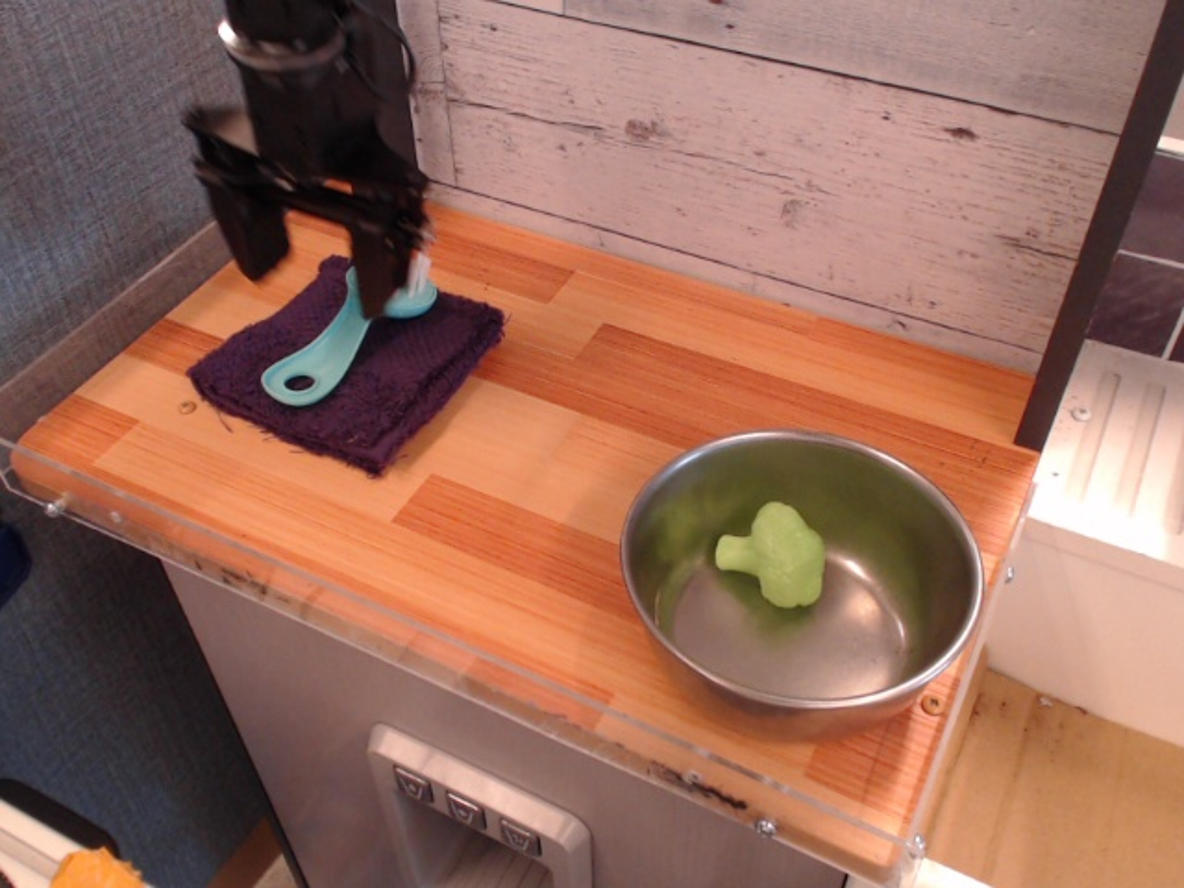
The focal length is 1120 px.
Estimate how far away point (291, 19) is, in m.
0.368
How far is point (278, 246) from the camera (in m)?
0.472
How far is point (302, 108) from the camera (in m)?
0.389
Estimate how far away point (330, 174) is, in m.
0.407
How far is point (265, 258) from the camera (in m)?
0.466
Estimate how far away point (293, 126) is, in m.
0.397
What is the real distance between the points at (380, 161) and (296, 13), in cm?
6.2
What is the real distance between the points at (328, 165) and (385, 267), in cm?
4.2
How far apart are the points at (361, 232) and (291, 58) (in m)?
0.067
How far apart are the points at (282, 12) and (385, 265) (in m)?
0.096
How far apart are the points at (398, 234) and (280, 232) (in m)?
0.076
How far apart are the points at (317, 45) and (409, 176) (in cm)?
5.4
